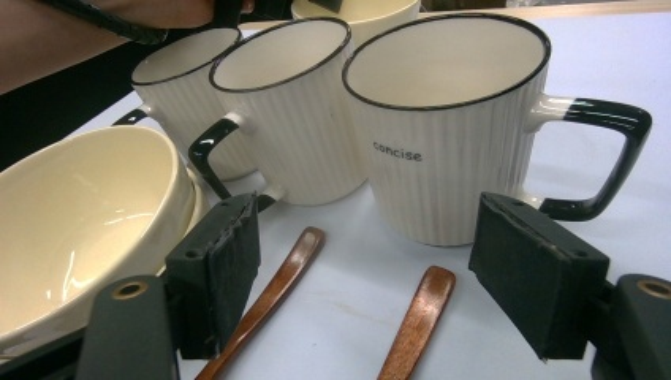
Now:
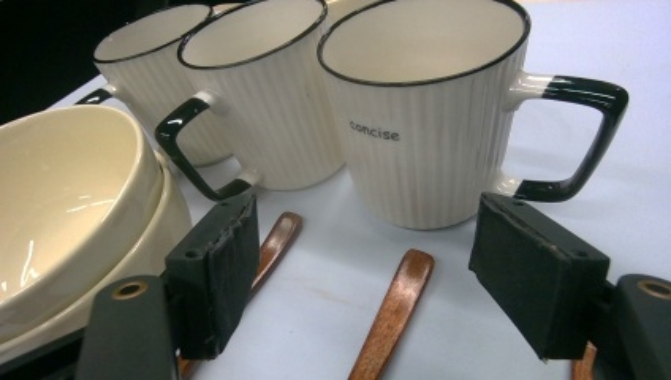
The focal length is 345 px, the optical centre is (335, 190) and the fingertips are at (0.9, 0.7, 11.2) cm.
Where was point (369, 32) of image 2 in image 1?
[391, 56]
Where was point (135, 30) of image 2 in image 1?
[168, 54]
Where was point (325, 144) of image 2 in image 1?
[347, 162]
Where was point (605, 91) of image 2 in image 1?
[625, 113]
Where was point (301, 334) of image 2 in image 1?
[324, 348]
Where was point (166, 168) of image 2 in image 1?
[198, 185]
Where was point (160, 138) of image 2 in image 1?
[193, 157]
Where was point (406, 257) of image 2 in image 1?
[427, 273]
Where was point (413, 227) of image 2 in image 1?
[435, 243]
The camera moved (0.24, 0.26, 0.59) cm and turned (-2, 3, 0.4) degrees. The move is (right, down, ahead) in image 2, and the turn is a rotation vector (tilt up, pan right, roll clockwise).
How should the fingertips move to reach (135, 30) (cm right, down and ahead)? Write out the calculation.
Match in image 1: (168, 54)
Lens distortion: small
Corrected for the turn = (168, 54) rotated by (2, -3, -0.4) degrees = (141, 37)
Shift in y = 37 - 30 = 7 px, too small to triangulate
Estimated depth: about 26.1 cm
Right of the camera: about -15.3 cm
Down from the camera: about -12.2 cm
From the fingertips = (right, down, depth) - fingertips = (-15.3, -12.2, 26.1) - (0.9, 0.7, 11.2) = (-16.2, -12.9, 14.9) cm
Between the fingers? no
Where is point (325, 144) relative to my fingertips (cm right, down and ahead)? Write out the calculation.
Match in image 1: (347, 162)
Lens distortion: small
Corrected for the turn = (347, 162) rotated by (2, -3, -0.4) degrees = (329, 150)
Shift in y = 150 - 144 = 6 px, too small to triangulate
Estimated depth: about 21.1 cm
Right of the camera = (x - centre x) * depth / focal length = (325 - 335) * 21.1 / 345 = -0.6 cm
Down from the camera = (y - centre y) * depth / focal length = (144 - 190) * 21.1 / 345 = -2.8 cm
From the fingertips = (right, down, depth) - fingertips = (-0.6, -2.8, 21.1) - (0.9, 0.7, 11.2) = (-1.5, -3.5, 9.9) cm
Between the fingers? no
